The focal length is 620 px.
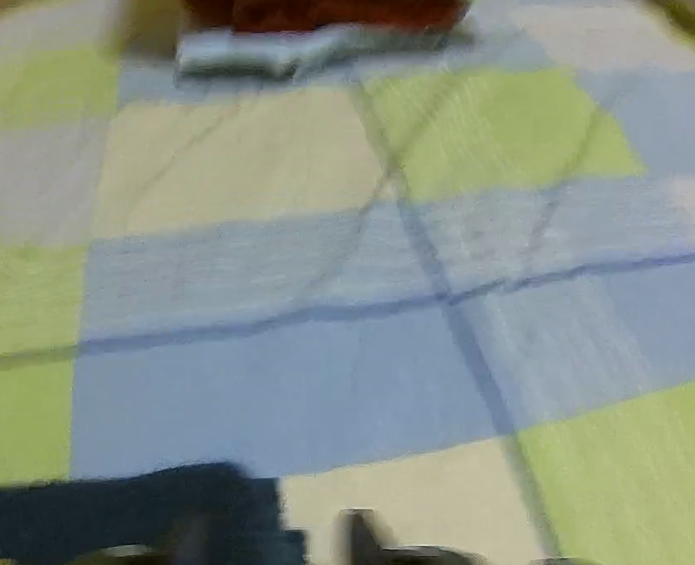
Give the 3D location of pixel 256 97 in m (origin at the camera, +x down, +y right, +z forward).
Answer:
(-0.128, -0.060, 0.410)

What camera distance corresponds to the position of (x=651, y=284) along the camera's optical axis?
287mm

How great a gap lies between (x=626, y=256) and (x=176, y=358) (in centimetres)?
22.9

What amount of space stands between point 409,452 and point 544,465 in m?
0.052

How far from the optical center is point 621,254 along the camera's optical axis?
0.304 metres

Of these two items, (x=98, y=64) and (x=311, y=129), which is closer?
(x=311, y=129)

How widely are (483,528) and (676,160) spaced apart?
300 mm

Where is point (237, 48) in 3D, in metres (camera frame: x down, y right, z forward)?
(-0.171, -0.074, 0.421)

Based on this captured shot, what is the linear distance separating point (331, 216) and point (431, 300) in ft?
0.245

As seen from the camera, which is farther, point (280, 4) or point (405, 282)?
point (280, 4)

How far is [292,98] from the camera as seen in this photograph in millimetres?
409

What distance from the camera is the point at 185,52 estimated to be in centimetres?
42.3

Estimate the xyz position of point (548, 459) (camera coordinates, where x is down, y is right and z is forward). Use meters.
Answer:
(0.064, 0.077, 0.219)

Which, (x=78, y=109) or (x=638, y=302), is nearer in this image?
(x=638, y=302)

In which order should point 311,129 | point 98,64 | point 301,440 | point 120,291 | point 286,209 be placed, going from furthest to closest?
point 98,64 > point 311,129 > point 286,209 > point 120,291 > point 301,440

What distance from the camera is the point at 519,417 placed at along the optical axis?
0.764 ft

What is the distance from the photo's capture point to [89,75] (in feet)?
1.431

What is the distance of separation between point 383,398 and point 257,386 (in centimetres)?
5.0

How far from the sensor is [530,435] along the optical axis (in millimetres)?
226

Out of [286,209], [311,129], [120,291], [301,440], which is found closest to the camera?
[301,440]

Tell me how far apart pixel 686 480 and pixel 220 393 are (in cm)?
19.0

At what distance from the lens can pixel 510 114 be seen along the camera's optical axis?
1.319 ft

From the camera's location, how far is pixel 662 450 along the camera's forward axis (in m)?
0.220
